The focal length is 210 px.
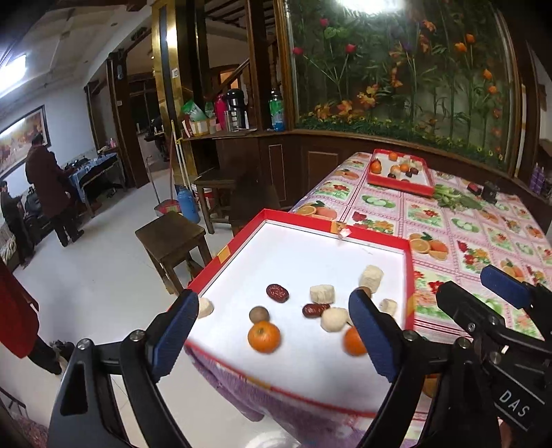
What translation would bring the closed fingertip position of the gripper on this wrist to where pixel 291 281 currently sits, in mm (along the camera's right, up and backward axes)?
(23, -27, -144)

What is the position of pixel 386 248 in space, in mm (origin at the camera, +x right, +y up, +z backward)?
(179, -23, -304)

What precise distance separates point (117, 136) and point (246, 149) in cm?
266.5

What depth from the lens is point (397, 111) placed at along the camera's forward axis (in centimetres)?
105.9

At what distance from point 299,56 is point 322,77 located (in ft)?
0.753

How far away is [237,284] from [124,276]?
1546mm

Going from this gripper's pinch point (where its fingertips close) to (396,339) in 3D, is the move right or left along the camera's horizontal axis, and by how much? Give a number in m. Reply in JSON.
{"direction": "right", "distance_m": 0.050}

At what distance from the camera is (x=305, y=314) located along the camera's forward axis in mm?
218

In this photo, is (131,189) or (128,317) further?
(131,189)

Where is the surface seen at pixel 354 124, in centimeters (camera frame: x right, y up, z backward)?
(54.8, 73.8, -123.7)

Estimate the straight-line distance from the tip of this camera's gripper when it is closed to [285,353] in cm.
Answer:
10.8

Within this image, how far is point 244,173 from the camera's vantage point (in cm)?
147.0

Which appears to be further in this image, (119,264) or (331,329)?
(119,264)

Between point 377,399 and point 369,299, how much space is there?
0.136m

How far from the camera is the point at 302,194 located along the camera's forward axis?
65.48 inches

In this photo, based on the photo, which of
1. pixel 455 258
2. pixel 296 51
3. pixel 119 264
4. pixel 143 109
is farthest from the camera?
pixel 143 109

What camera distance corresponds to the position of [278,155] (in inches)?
59.21

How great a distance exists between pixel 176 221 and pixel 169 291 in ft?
1.609

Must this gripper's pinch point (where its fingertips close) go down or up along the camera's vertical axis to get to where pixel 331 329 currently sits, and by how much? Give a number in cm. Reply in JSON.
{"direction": "down", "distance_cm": 6.5}

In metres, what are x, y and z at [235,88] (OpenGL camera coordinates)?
(-0.332, 1.248, -1.506)

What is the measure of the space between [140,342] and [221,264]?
9.04 inches

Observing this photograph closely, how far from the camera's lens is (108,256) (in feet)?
5.035

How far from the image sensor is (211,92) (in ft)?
5.654

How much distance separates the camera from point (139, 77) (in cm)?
318.7

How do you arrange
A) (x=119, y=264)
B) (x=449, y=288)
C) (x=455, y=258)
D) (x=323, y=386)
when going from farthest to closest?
(x=119, y=264), (x=455, y=258), (x=323, y=386), (x=449, y=288)

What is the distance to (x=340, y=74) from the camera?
1.078 metres
